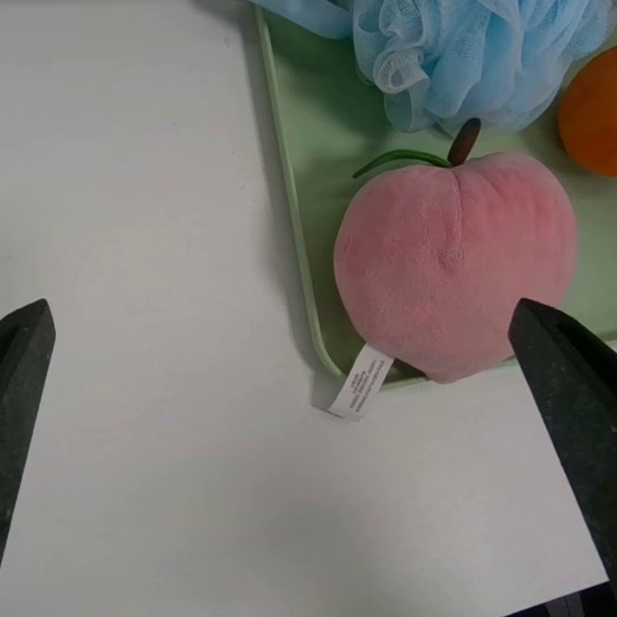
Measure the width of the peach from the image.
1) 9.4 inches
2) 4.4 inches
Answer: 2) 4.4 inches
